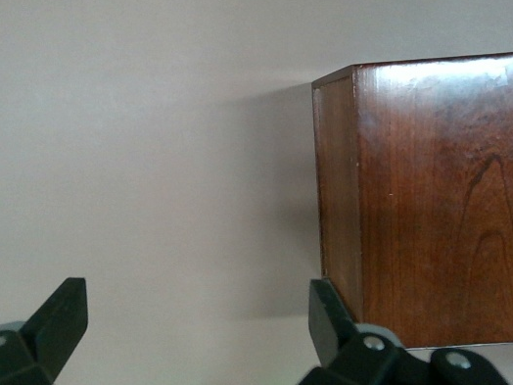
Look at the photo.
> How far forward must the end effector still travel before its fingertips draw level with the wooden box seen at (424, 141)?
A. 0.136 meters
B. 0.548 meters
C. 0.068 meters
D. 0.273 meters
D.
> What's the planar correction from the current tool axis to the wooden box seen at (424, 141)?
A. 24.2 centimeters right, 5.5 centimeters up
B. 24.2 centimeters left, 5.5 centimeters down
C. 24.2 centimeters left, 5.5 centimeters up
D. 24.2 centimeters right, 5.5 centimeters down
A.
